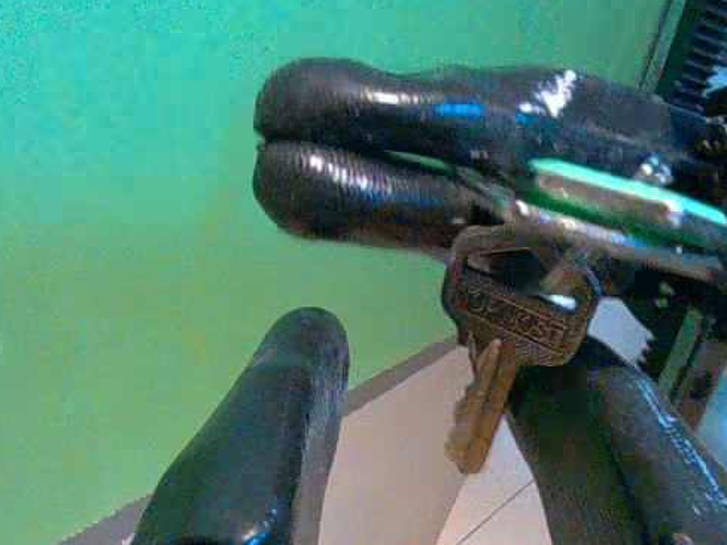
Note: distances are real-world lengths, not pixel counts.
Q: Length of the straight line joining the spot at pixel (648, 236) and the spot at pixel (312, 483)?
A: 52 mm
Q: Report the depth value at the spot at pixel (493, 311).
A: 85 mm
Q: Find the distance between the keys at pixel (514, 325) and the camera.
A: 83 mm
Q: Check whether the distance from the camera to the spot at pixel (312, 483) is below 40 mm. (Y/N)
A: N
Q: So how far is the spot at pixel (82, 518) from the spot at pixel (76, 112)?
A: 200 mm
